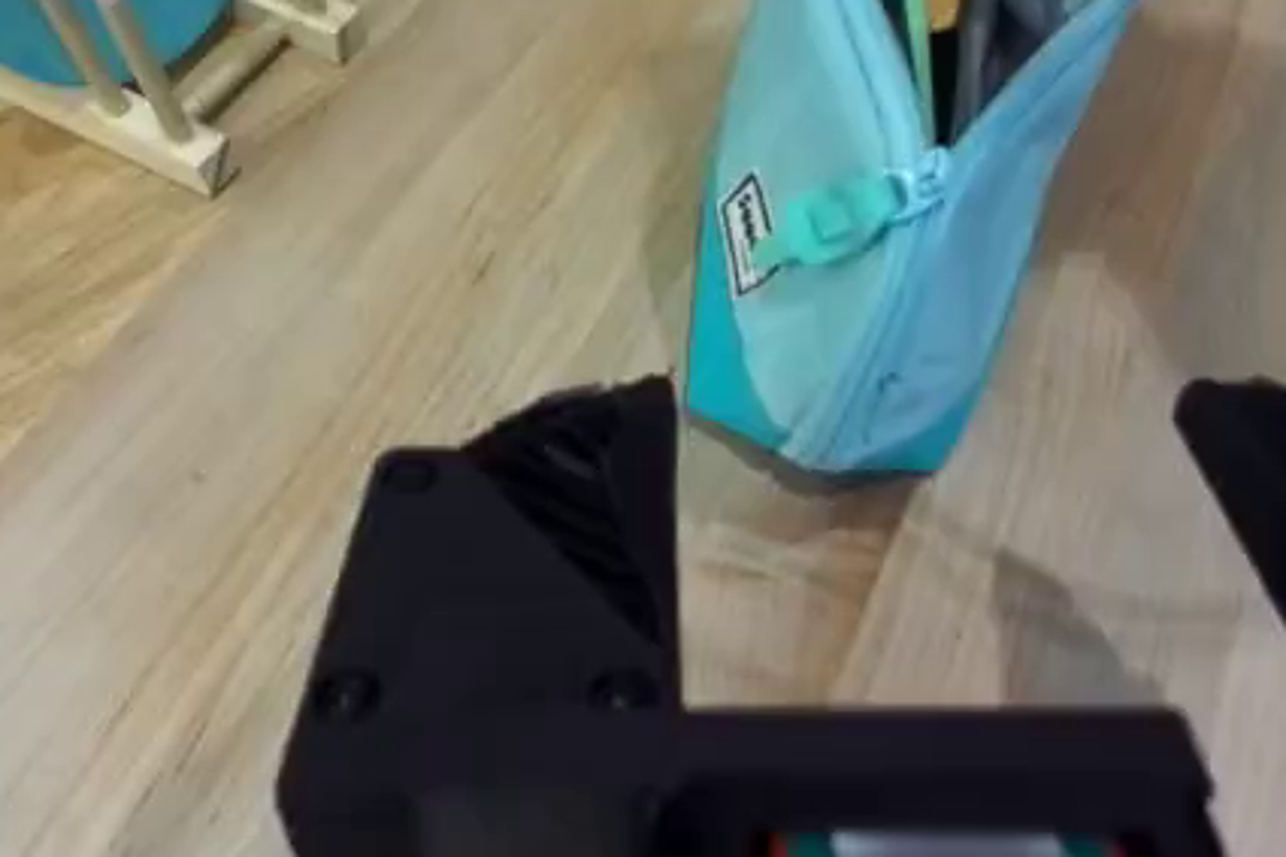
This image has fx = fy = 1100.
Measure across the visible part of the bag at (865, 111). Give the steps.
Actual size ≈ 9.0 cm
Endpoints: (737, 69), (1050, 173)
Size in pixels = sqrt((1050 - 737)^2 + (173 - 69)^2) = 330 px
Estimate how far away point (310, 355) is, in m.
0.323
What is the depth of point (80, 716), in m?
0.269
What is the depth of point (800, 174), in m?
0.281
